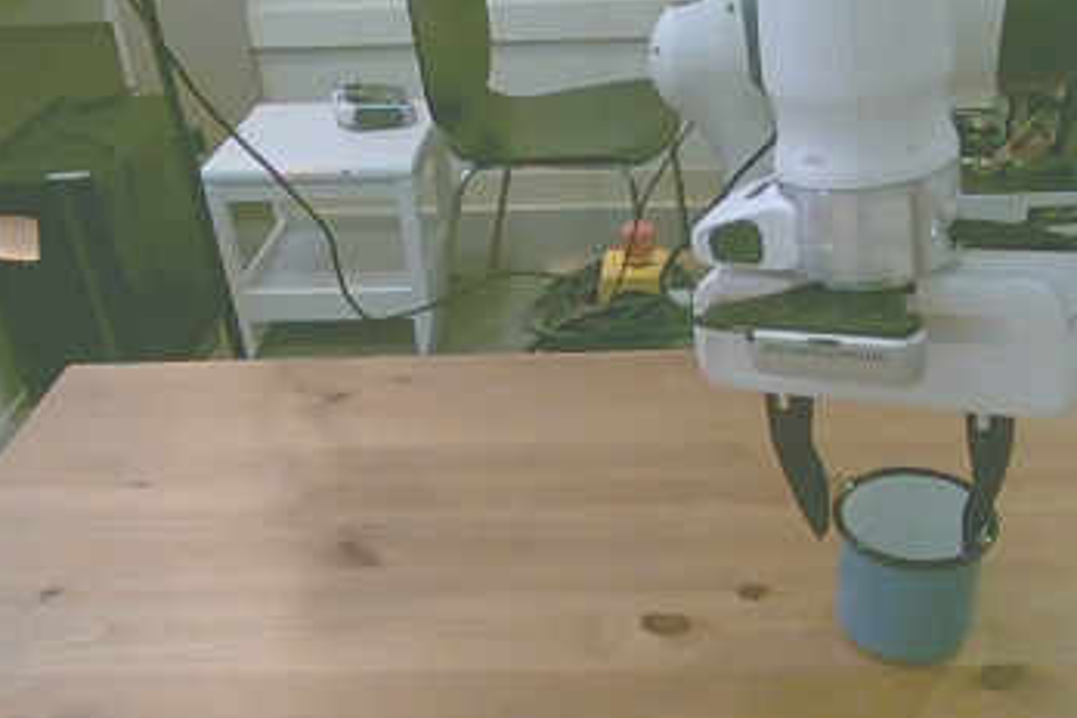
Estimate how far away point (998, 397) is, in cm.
58.9
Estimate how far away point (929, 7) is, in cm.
51.3
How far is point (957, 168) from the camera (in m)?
0.56
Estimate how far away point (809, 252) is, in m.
0.57
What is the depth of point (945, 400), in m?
0.60
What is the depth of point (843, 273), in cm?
56.8
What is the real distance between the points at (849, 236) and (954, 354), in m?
0.08
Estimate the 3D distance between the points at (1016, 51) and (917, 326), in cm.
13.9
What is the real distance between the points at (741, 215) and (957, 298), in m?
0.11
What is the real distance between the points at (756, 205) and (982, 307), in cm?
12.0
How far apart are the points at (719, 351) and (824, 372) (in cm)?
6.0
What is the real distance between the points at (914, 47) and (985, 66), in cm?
9.6
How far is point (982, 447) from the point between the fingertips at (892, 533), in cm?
9.0
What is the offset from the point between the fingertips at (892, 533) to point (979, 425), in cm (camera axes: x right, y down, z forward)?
2.6, -6.0, -7.5
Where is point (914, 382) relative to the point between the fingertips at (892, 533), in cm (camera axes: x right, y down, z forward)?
-0.7, -8.2, -7.7
